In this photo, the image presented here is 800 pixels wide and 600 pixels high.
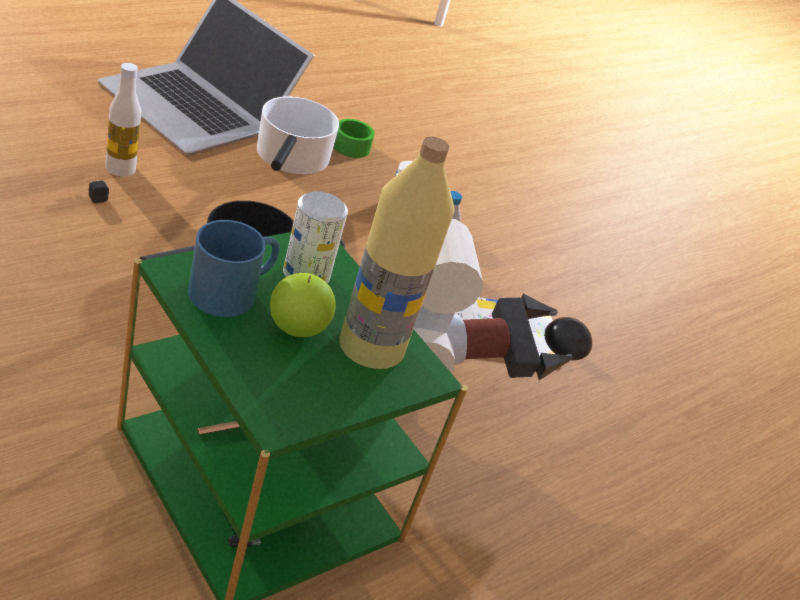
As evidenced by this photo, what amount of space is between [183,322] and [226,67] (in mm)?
1220

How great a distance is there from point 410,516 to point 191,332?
1.443 ft

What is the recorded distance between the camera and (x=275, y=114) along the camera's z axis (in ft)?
7.259

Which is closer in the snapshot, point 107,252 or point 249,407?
point 249,407

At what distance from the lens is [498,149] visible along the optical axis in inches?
96.95

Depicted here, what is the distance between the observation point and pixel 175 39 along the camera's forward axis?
2.476 m

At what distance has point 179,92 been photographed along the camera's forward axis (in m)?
2.260

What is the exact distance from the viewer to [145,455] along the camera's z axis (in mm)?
1450

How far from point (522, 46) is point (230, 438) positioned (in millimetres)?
2030

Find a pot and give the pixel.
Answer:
(299, 124)

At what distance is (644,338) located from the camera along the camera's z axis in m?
2.009

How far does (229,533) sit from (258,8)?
1775 millimetres

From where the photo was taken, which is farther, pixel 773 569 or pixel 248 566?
pixel 773 569

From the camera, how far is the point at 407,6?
3007 millimetres

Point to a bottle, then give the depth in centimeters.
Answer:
(399, 260), 114.2 centimeters

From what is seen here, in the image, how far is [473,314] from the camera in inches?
75.21

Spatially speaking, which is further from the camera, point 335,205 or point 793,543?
point 793,543

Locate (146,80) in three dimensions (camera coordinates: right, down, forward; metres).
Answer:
(-0.585, -0.507, 2.264)

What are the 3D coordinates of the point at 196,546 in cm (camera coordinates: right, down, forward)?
(-28.1, 34.0, 135.4)
